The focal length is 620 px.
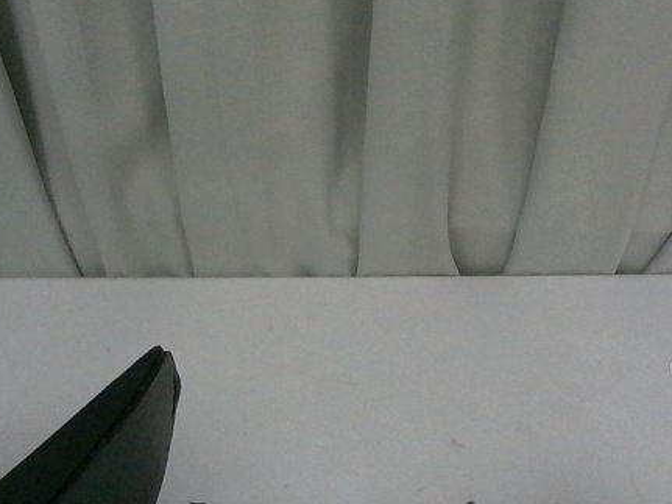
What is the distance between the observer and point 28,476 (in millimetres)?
73

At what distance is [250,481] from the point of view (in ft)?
1.24

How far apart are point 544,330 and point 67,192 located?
0.39m

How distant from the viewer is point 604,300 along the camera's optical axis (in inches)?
19.95

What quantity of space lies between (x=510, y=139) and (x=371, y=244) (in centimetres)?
13.7

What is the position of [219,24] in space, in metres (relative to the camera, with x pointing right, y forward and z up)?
(-0.073, 0.379, 0.142)

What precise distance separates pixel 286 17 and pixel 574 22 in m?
0.18

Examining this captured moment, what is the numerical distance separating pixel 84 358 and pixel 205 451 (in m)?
0.13

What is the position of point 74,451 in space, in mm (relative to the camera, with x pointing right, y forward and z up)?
(-32, 77, -24)

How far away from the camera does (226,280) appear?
1.751ft

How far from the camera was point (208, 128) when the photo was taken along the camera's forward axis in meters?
0.43

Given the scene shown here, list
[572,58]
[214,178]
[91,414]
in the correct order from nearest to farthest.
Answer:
1. [91,414]
2. [572,58]
3. [214,178]

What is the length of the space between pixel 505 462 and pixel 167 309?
0.28m

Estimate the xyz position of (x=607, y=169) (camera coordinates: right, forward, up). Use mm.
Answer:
(196, 441, 60)

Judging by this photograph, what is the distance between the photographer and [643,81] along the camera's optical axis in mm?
391

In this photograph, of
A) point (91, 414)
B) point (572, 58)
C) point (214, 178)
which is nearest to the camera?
point (91, 414)

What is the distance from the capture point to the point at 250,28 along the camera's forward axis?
1.256 ft

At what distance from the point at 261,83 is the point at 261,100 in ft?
0.04

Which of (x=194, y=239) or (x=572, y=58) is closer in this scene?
(x=572, y=58)

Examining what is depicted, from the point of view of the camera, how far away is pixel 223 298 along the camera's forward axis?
514mm

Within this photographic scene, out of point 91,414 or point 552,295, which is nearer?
point 91,414

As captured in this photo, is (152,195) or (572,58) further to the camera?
(152,195)

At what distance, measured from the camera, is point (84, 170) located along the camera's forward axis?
462mm
